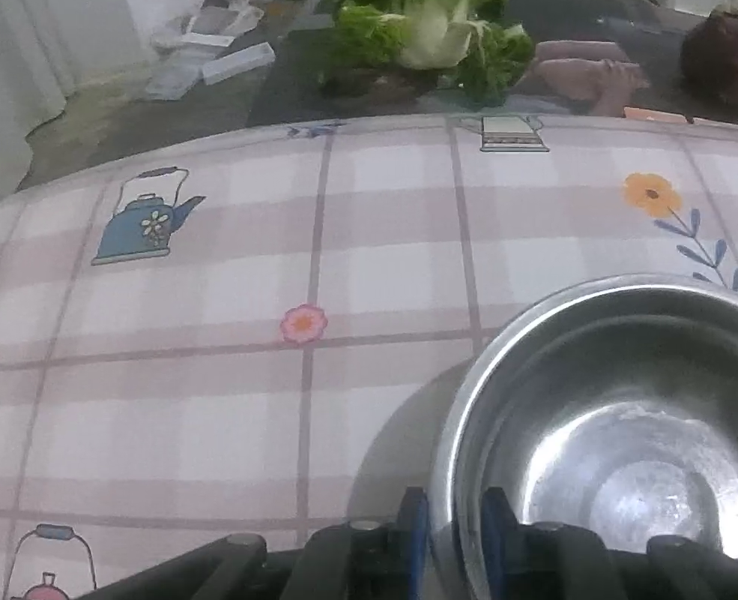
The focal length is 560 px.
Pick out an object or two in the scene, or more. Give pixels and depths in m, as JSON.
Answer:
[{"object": "table", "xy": [222, 383], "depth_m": 0.242}, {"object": "steel bowl", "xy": [664, 458], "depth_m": 0.172}]

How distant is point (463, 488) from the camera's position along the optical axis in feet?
0.485

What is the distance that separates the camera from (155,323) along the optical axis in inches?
10.44

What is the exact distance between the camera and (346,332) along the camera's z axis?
25.0 cm

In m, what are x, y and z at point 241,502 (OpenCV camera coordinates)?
(-0.053, 0.079, 0.209)

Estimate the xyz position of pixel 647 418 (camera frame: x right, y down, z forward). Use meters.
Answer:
(0.099, 0.041, 0.179)

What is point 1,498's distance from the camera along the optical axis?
22.0 cm

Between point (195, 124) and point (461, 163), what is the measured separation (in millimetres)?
1040

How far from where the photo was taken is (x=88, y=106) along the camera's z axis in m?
1.334

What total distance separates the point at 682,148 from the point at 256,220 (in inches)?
10.30

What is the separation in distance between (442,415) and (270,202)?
0.154 meters

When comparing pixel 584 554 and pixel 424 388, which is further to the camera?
pixel 424 388

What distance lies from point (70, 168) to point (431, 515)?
133.1 centimetres

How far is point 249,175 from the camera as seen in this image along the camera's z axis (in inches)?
12.53

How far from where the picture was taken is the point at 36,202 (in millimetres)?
339

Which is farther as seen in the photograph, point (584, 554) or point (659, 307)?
point (659, 307)

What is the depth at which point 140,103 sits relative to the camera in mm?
1287
